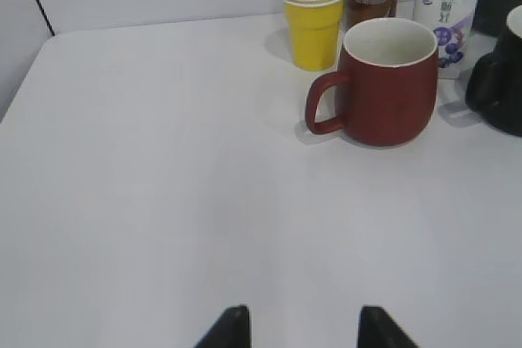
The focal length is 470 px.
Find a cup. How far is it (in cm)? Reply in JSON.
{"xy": [385, 77], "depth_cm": 36.8}
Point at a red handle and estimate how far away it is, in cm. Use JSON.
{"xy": [328, 81], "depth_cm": 38.5}
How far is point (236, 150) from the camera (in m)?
0.431
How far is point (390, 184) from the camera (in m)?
0.391
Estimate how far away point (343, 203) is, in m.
0.379
